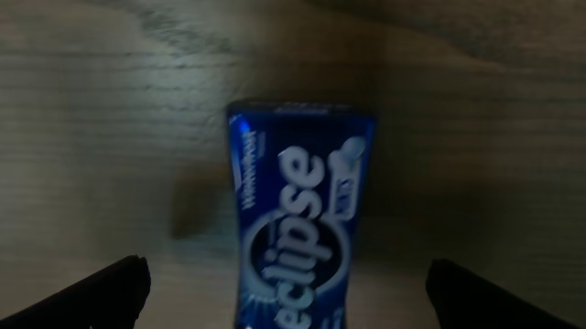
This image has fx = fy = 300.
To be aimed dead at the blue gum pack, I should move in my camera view up.
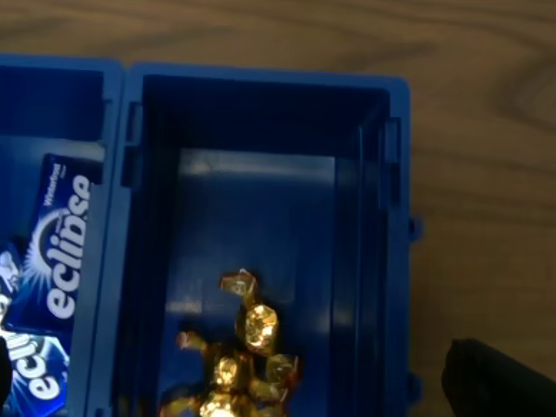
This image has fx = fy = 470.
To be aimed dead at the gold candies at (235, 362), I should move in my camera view down.
